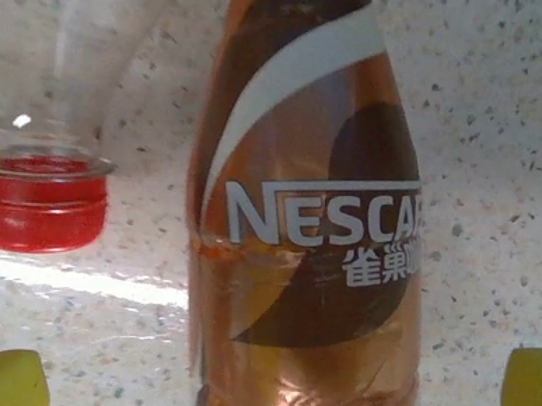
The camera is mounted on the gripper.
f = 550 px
**Which direction along each gripper axis, and how far, to get the fingertips on the bottle near [306, 202]?**
Right by 0.006 m / up by 0.020 m / forward by 0.024 m.

